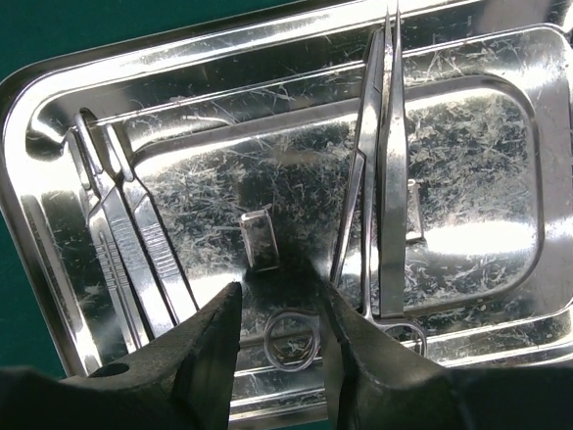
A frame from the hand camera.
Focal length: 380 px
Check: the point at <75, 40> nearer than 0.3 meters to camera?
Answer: yes
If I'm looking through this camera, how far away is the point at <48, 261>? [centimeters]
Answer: 16.5 centimeters
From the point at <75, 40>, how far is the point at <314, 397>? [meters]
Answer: 0.176 meters
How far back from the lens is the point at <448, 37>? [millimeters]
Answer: 140 millimeters
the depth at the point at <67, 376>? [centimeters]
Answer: 17.5 centimeters
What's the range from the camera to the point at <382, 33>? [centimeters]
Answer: 14.1 centimeters
